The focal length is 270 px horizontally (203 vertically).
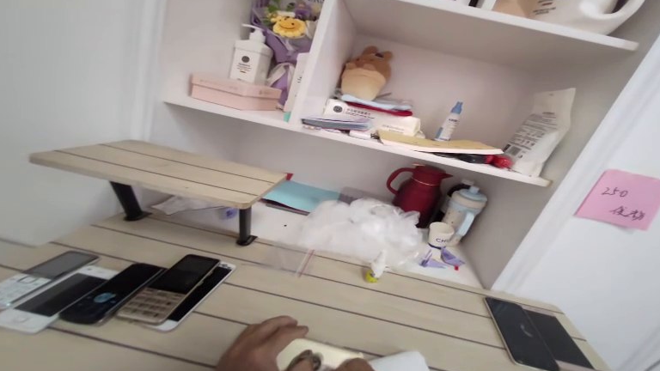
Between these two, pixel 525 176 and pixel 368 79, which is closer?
pixel 525 176

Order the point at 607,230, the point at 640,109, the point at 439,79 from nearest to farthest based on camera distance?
the point at 640,109, the point at 607,230, the point at 439,79

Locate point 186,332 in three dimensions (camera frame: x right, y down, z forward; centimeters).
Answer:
(-19.1, 26.0, 45.7)

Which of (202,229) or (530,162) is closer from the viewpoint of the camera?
(530,162)

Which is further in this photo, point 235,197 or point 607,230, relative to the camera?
point 607,230

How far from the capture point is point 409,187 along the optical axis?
2.775 feet

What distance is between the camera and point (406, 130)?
0.709 m

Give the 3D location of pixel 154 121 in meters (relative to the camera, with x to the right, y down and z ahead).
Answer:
(-0.373, -0.185, 0.613)

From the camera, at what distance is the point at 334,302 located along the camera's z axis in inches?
21.28

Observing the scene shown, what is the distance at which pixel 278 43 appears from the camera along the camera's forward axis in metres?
0.672

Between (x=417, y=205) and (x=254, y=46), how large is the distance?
74.1 centimetres

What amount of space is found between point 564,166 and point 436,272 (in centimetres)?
43.6

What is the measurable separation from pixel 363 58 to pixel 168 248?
0.729 m

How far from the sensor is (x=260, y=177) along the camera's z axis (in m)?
0.526

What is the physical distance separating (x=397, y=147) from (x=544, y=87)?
1.632ft

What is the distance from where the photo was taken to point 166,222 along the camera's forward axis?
0.698m

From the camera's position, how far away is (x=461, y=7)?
1.248 ft

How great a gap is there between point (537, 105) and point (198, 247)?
0.861 metres

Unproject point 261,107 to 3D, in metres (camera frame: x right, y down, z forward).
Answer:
(-0.169, -0.255, 0.667)

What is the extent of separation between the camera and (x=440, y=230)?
2.588 feet

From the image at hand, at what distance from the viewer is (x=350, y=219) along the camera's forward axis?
75.3 cm

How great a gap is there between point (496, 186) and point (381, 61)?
1.919 ft

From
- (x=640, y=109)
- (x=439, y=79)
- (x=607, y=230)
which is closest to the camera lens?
(x=640, y=109)
